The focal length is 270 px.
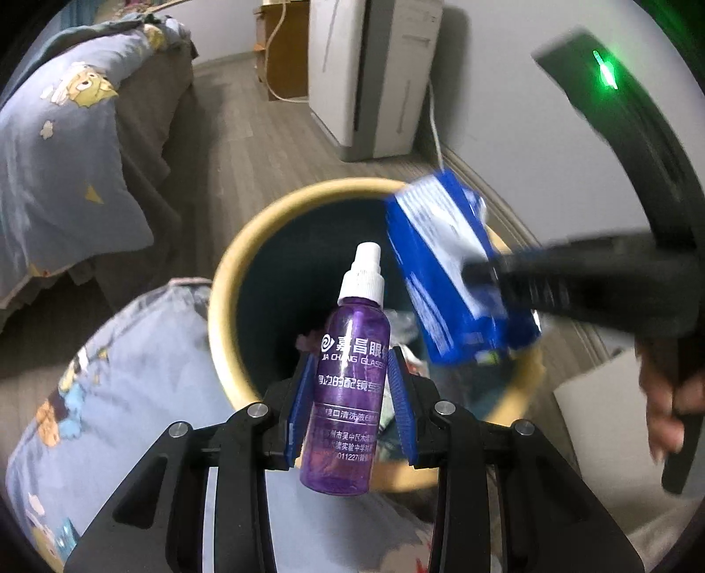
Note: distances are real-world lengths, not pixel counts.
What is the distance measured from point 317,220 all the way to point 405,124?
1.997 feet

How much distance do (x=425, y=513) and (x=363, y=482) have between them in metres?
0.342

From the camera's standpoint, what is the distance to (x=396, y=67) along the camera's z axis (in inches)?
19.42

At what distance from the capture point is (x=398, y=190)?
25.2 cm

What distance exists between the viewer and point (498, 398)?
17.0 cm

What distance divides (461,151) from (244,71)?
71.21 inches

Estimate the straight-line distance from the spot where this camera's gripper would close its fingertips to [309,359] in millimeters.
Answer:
32

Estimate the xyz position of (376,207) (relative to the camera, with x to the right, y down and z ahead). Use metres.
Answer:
(0.024, -0.084, 0.265)

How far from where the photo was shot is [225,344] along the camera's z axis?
0.520 feet

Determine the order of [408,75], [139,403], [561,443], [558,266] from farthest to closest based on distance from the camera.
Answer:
1. [408,75]
2. [561,443]
3. [139,403]
4. [558,266]

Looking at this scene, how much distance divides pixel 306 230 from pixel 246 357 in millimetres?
133

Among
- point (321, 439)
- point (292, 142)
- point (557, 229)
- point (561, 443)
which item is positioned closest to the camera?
point (321, 439)

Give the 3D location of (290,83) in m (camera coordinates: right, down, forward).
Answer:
(-0.280, -0.936, 0.933)

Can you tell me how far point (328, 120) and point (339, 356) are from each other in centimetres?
81.6

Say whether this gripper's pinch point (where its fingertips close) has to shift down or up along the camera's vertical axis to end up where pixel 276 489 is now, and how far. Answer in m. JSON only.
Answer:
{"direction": "down", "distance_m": 0.093}

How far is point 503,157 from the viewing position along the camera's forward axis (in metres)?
0.517

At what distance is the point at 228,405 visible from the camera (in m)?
0.163

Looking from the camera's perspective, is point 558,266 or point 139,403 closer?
point 558,266

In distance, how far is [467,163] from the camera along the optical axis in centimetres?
63.7

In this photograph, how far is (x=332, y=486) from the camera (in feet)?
0.280

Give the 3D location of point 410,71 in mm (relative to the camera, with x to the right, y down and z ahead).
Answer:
(147, -560, 512)

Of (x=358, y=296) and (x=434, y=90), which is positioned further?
(x=434, y=90)

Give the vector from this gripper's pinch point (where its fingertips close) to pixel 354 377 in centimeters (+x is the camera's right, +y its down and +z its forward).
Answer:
(0.1, -0.1, -2.8)

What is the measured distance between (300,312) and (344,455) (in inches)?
9.91

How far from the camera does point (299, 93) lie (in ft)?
3.257

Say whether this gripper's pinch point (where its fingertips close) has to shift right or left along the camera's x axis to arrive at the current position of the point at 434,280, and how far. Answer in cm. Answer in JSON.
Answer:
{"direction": "right", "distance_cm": 5.4}
